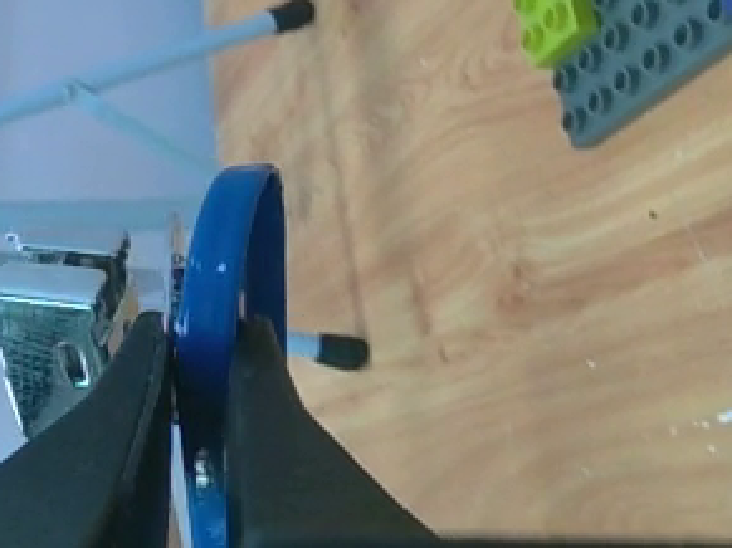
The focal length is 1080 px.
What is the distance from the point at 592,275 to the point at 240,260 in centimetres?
29.5

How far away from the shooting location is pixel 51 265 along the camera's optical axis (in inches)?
5.58

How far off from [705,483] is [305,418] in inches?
11.03

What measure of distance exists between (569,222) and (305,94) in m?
0.29

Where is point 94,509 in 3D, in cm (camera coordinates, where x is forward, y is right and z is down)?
(8.0, -2.0, 1.7)

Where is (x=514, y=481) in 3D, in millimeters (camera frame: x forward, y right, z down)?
(461, 59, 84)

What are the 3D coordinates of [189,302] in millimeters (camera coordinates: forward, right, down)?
(125, -21, 3)

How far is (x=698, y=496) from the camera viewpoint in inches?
14.11

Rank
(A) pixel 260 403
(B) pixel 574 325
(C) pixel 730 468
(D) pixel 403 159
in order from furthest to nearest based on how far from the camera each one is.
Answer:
(D) pixel 403 159 > (B) pixel 574 325 > (C) pixel 730 468 > (A) pixel 260 403

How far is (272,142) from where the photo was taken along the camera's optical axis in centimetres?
73.4

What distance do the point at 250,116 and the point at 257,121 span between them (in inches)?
0.43

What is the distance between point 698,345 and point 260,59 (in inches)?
18.41

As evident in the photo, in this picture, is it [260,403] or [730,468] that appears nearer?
[260,403]

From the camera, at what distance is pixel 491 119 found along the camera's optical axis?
0.47 meters

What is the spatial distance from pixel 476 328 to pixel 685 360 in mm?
135

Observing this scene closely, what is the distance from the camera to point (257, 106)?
0.76 m

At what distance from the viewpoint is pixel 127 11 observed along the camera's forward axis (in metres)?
0.91

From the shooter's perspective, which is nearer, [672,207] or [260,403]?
[260,403]

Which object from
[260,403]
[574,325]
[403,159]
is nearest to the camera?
[260,403]

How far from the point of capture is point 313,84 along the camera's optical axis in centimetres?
65.6

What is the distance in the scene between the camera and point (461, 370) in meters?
0.50

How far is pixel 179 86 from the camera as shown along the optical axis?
886 millimetres
